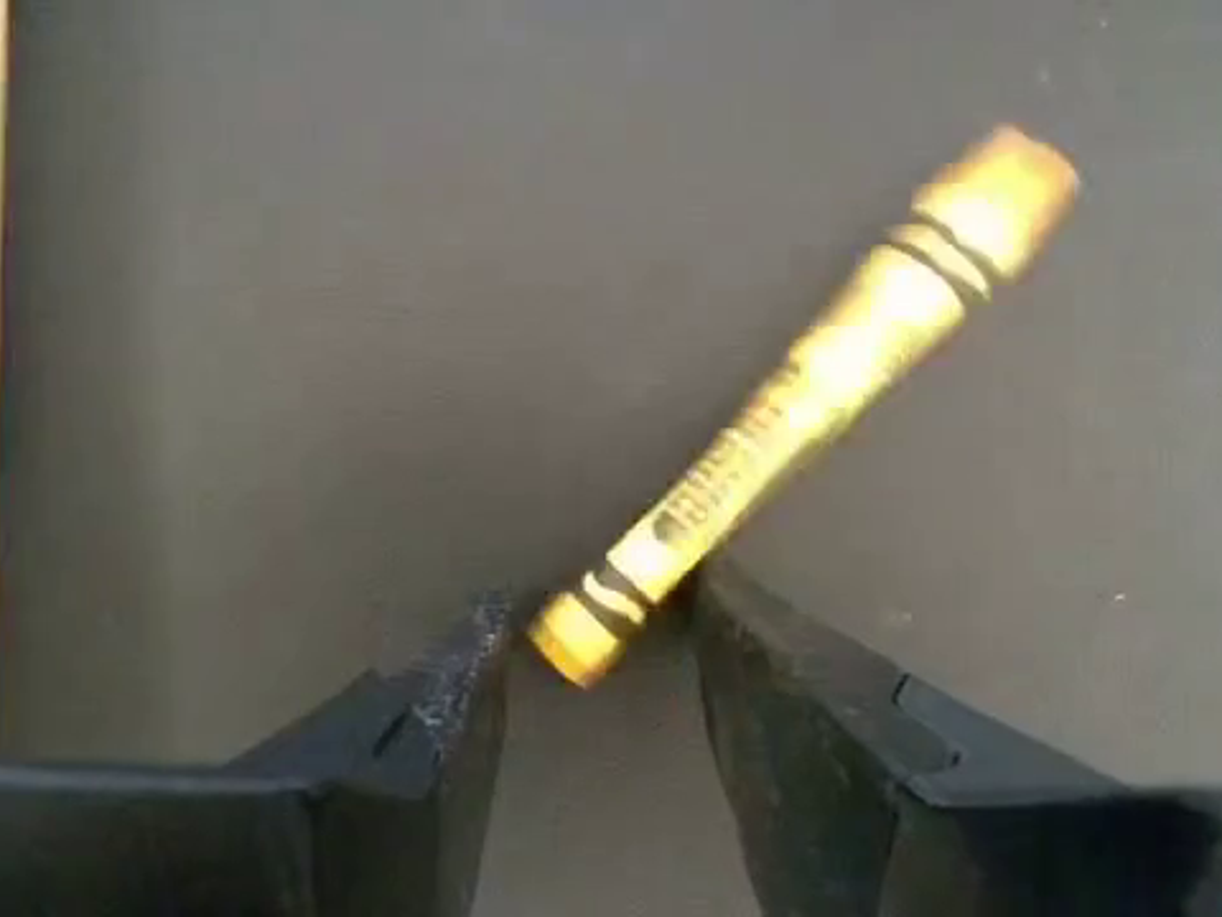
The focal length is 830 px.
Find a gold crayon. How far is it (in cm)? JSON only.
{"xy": [810, 403], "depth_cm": 9.9}
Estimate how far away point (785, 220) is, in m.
0.105
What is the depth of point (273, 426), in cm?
10.1
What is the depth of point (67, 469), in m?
0.100
